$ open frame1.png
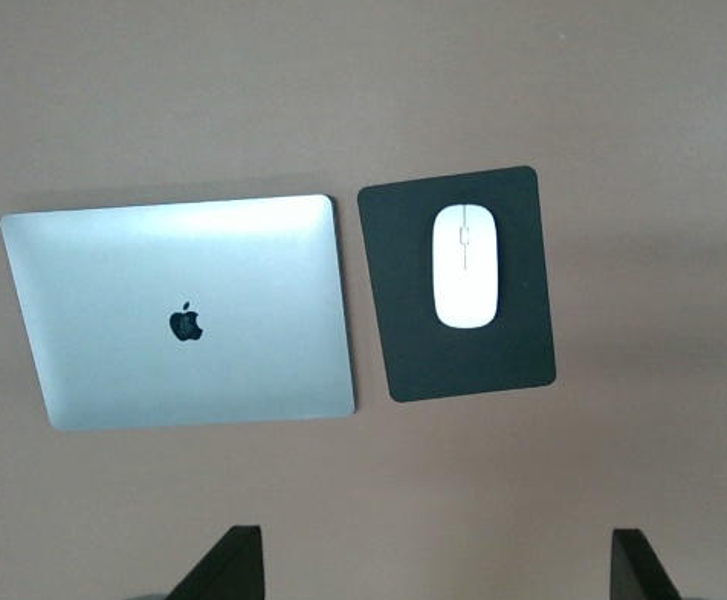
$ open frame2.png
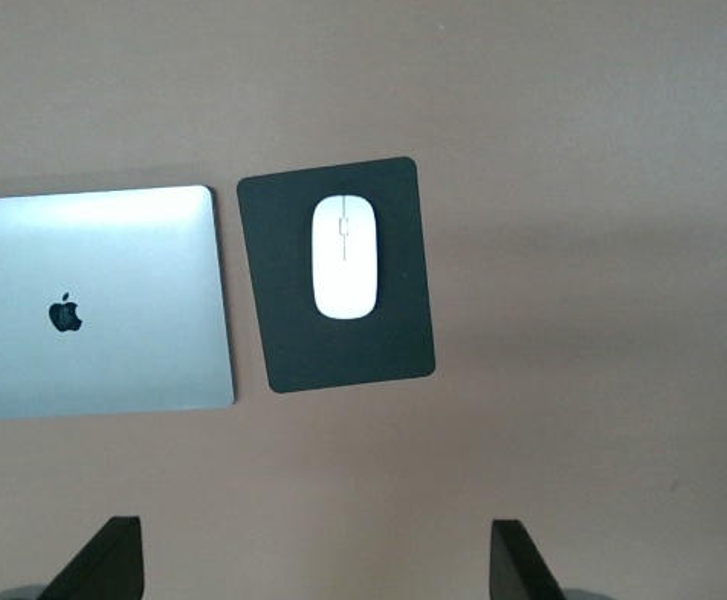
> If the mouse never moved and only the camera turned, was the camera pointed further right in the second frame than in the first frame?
yes
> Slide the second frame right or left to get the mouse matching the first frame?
right
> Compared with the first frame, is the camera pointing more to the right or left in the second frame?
right
